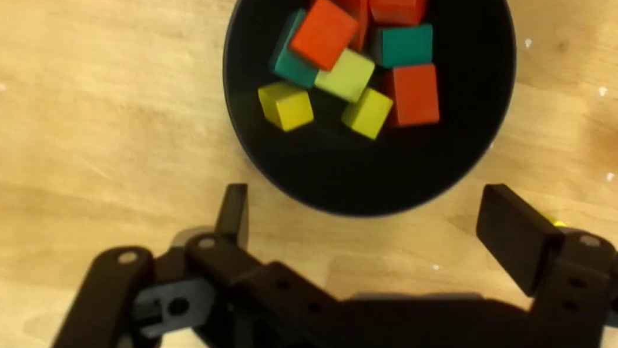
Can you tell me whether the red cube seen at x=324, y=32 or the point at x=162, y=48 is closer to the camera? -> The red cube seen at x=324, y=32.
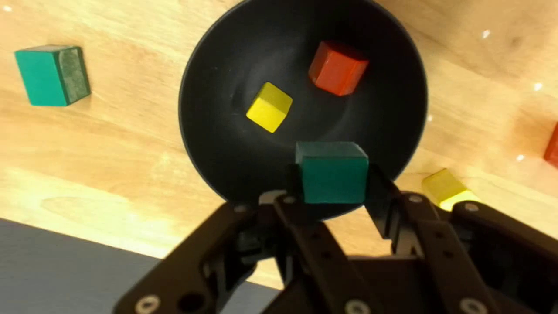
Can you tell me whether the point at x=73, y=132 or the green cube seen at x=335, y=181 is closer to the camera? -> The green cube seen at x=335, y=181.
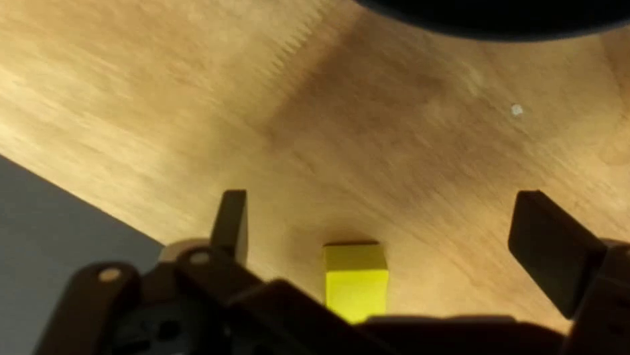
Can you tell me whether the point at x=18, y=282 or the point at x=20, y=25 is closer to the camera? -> The point at x=20, y=25.
